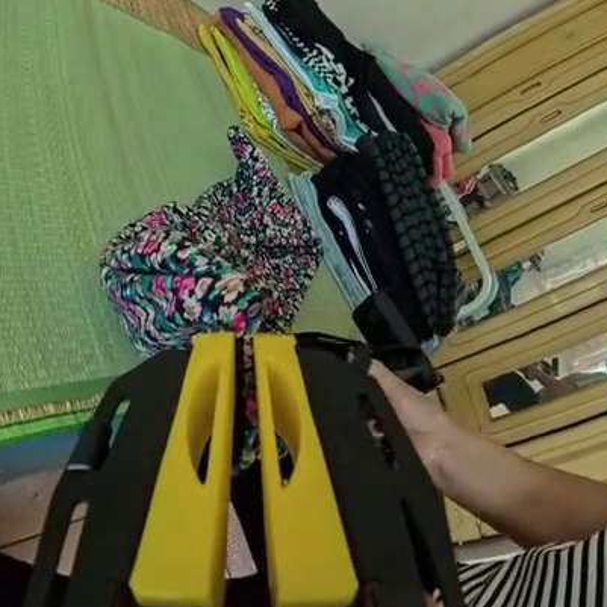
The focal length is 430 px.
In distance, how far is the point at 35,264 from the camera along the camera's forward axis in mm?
312

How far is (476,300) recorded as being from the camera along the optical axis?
1.32 m

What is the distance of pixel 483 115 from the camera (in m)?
1.39

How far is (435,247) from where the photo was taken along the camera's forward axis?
0.75m

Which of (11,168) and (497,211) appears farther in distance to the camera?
(497,211)

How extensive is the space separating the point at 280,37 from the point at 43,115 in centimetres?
58.2

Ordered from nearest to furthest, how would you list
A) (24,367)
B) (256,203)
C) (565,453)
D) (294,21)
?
(24,367), (256,203), (294,21), (565,453)

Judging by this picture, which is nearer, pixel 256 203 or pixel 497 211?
pixel 256 203

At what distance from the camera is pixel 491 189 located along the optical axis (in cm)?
143.2

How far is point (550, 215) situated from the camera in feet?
4.29

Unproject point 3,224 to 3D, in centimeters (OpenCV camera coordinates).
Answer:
(-24.7, -7.3, 29.9)

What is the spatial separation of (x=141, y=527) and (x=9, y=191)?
0.37 m

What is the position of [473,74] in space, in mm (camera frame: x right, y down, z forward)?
(640, -844, 1419)

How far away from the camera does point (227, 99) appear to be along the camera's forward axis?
801mm

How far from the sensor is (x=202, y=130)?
0.66 metres

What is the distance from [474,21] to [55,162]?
61.07 inches

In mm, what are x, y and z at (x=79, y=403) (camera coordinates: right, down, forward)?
(-175, 76, 299)

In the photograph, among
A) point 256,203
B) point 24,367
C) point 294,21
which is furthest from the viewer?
point 294,21

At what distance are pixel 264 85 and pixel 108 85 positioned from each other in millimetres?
381

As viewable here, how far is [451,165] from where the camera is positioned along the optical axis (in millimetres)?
1232

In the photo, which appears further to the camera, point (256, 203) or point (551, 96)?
point (551, 96)

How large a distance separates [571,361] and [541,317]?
7.18 inches

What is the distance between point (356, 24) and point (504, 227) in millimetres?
806
